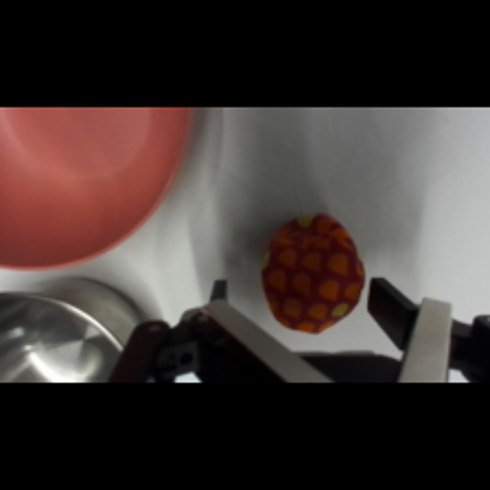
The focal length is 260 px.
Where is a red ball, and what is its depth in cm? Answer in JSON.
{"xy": [313, 272], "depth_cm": 13.2}
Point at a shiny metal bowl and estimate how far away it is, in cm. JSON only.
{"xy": [55, 333], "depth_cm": 20.9}
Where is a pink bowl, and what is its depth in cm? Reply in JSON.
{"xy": [77, 180], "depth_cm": 17.3}
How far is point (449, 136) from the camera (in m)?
0.163
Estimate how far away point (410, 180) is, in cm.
17.1
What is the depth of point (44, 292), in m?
0.183
